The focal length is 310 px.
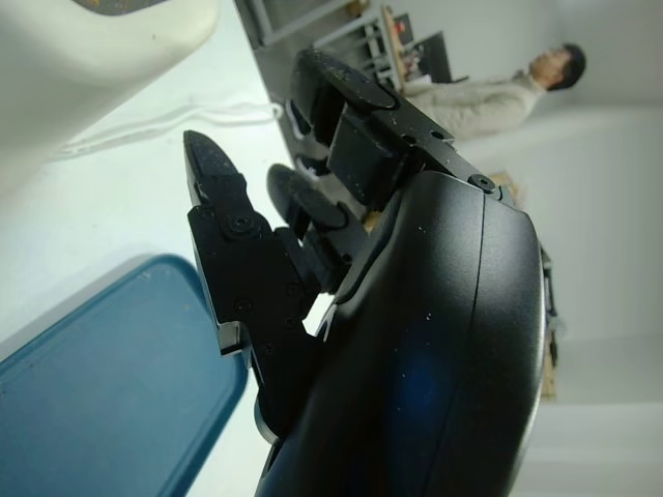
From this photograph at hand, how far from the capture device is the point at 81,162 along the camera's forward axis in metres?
0.232

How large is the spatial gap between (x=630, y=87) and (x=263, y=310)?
14.520ft

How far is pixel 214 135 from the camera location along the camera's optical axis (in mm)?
370

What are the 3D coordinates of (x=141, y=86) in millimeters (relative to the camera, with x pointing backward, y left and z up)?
(-114, 66, 58)

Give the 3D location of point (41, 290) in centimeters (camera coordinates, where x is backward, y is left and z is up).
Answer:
(-19.5, 17.7, -3.0)

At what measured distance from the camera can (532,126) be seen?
3.205 metres

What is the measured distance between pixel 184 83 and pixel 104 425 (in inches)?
13.12

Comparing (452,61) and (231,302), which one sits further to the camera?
(452,61)

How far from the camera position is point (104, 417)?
0.210 metres

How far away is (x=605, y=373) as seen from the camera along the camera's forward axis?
3355 mm

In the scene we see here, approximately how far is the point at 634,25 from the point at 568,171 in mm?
1403

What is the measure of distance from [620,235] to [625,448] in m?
2.132

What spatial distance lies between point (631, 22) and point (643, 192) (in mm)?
1609

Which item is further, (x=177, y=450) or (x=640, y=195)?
(x=640, y=195)

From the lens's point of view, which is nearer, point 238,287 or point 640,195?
point 238,287

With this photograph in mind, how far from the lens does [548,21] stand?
3030mm

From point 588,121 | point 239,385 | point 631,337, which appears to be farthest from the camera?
point 631,337

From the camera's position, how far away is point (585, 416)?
3175mm

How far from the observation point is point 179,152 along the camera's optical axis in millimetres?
321

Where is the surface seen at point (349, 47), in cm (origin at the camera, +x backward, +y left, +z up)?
(-324.3, -30.2, 204.9)

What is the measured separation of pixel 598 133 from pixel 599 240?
3.689 feet

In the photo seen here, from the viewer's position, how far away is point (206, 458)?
0.894ft

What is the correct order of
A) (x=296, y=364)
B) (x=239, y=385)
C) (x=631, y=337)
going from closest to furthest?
(x=296, y=364) → (x=239, y=385) → (x=631, y=337)
